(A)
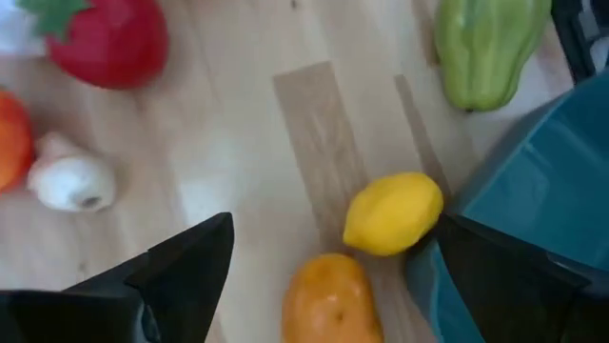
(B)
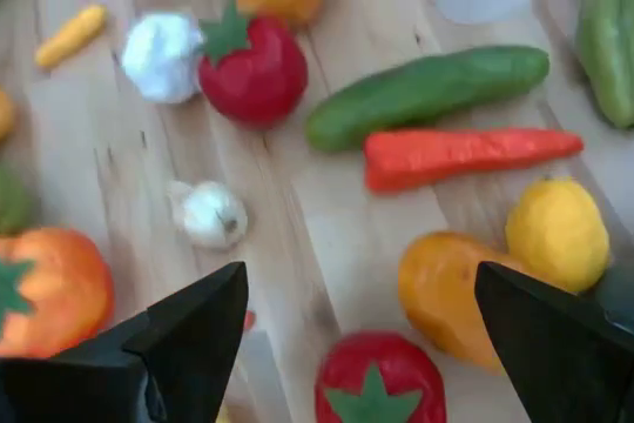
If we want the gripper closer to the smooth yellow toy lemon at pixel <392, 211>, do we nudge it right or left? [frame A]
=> right
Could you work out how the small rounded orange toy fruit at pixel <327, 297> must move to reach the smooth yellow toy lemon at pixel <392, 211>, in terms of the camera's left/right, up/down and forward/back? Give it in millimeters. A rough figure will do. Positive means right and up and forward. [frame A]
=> +40, +46, +14
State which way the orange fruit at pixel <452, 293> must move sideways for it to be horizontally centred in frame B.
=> left
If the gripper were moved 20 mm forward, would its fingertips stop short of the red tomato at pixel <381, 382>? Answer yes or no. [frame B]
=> yes
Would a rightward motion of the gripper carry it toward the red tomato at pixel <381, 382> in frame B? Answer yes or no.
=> yes
